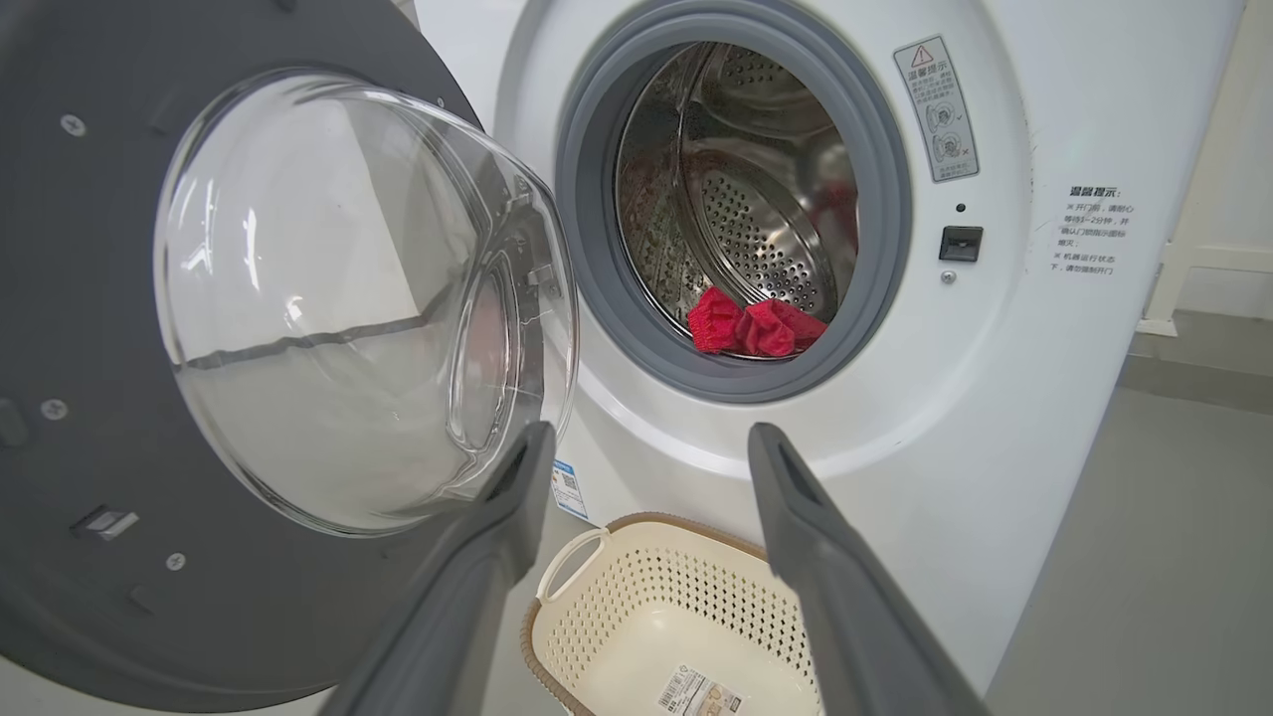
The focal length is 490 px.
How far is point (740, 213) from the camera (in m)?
0.78
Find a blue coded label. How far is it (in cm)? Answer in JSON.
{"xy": [568, 488], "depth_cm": 75.3}
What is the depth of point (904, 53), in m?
0.28
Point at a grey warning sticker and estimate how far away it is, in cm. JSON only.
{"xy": [935, 106], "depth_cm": 28.3}
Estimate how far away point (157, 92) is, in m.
0.19
